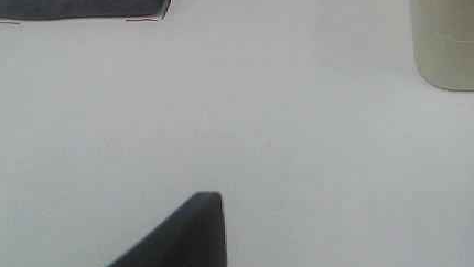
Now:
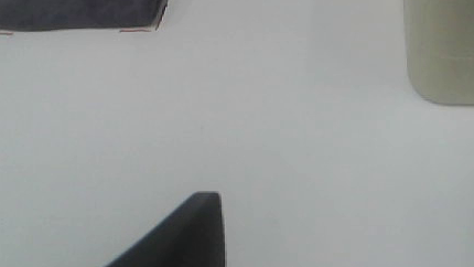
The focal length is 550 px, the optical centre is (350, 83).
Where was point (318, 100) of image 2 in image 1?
[324, 88]
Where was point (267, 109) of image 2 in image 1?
[273, 97]
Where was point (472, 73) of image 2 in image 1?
out of view
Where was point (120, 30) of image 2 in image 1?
[127, 20]
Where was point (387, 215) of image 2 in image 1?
[394, 201]
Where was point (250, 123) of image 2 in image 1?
[257, 110]
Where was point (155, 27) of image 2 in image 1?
[162, 16]
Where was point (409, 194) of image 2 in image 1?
[416, 180]
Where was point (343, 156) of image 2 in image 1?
[350, 142]
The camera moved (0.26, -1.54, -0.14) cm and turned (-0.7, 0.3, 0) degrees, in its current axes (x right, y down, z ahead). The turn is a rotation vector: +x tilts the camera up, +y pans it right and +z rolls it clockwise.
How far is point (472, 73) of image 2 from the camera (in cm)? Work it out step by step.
In image 1: out of view, so can't triangulate
Depth by eye: about 41.4 cm
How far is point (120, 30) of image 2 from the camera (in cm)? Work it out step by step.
In image 1: (127, 20)
Lens distortion: small
Corrected for the turn = (127, 20) rotated by (0.7, -0.3, 0) degrees = (123, 13)
Shift in y = 13 - 30 = -17 px
Pixels from centre = 13 - 83 = -70 px
Depth = (focal length * move down - pixels from centre * move ahead) / shift = (550 * (-1.54) - (-70) * (-0.14)) / (-17) = (-847 - 9.8) / (-17) = -856.8 / (-17) = 50.4 cm
